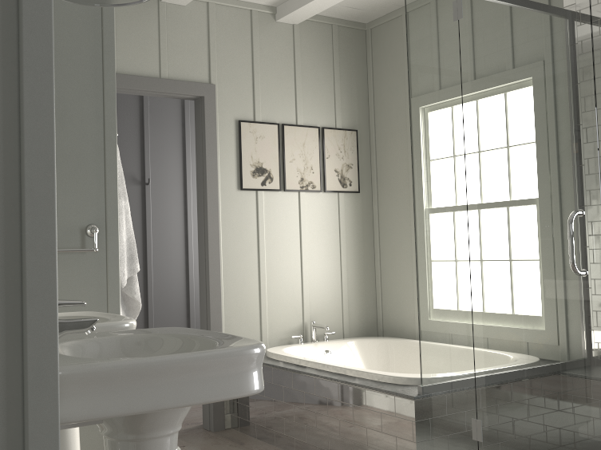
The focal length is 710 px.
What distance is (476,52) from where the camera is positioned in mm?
2863

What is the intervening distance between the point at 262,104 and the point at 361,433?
7.56ft

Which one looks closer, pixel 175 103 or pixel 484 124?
pixel 484 124

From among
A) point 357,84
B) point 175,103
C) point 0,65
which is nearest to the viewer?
point 0,65

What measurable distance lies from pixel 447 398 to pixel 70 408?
6.60 ft

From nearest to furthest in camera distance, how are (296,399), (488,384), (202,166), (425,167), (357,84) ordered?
(488,384) < (425,167) < (296,399) < (202,166) < (357,84)

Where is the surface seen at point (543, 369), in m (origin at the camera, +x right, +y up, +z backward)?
(0.88, -0.52, -2.62)

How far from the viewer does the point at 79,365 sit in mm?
1347

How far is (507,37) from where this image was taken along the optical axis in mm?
2737

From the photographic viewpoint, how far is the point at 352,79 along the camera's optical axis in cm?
517

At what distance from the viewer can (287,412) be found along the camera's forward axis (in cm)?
392

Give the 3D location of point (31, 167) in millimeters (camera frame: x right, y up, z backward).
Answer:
(-447, 95, -1150)

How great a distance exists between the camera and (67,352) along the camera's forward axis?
1755 mm

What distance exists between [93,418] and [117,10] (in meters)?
3.34

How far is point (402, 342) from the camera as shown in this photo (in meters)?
4.71

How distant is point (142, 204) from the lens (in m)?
5.58

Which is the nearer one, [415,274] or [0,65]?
[0,65]

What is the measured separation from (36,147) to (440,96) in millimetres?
2176

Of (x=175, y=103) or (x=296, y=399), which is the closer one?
(x=296, y=399)

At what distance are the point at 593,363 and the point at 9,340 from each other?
200cm

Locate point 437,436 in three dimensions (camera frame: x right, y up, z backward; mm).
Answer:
(582, -903, -3055)

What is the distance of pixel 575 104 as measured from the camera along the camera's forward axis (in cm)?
250

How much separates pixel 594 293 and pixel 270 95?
2831 millimetres
